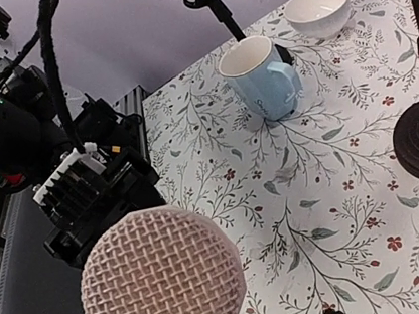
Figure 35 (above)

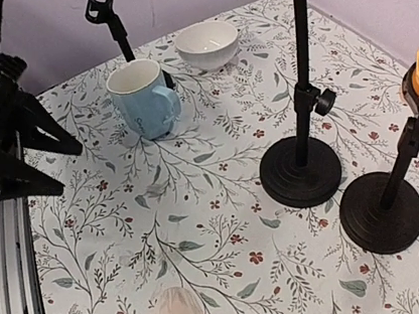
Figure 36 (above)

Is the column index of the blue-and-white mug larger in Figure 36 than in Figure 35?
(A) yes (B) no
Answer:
B
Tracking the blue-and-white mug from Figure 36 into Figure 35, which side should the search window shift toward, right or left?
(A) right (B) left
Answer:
A
